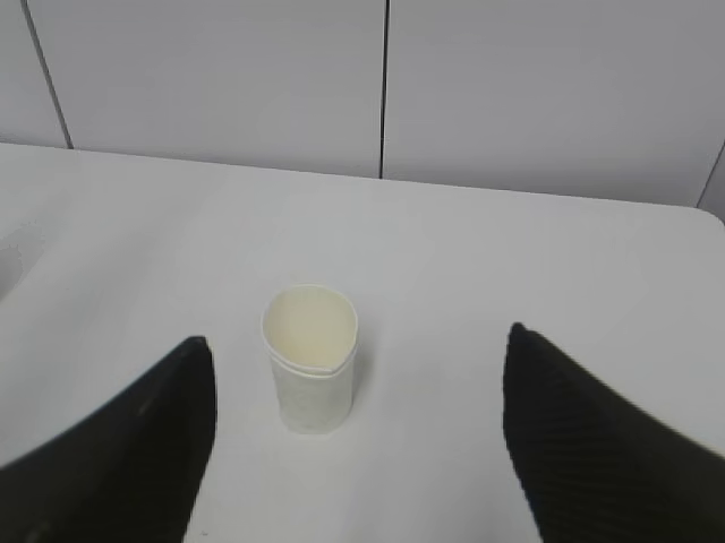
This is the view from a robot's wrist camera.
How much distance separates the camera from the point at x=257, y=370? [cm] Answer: Around 44.7 centimeters
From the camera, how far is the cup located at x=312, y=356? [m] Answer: Around 0.429 meters
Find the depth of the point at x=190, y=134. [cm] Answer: Around 70.7 centimeters
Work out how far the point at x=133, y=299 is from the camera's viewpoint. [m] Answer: Around 0.507 meters
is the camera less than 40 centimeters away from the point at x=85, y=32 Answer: Nope
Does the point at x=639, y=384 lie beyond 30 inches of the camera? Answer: Nope
